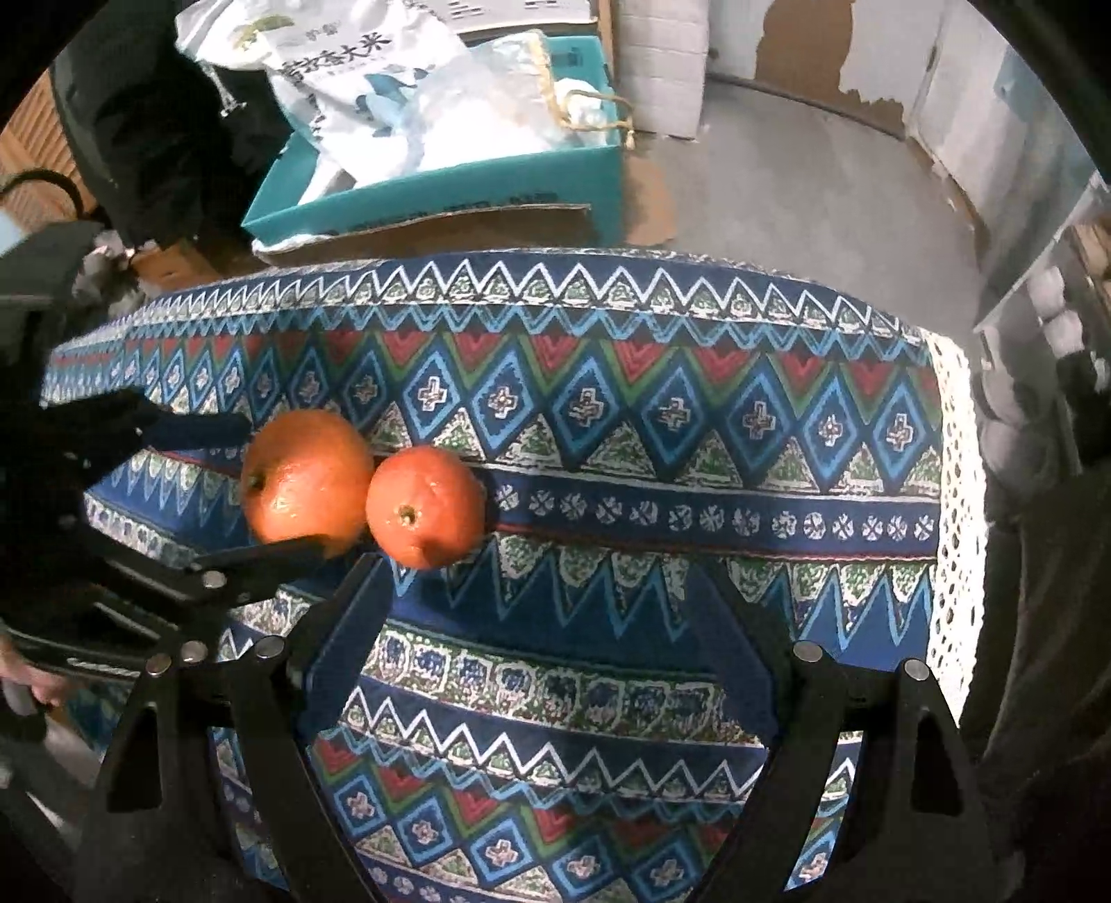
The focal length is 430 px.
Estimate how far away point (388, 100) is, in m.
0.28
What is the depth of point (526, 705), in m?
0.15
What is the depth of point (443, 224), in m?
0.32
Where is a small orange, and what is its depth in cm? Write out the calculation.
Pixel: (425, 503)
Edges: (425, 446), (425, 568)
Size in the image = 568 - 446 = 122 px
Actual size ≈ 4.4 cm
Depth = focal length * actual size / size in the image = 430 * 4.4 / 122 = 15.5 cm
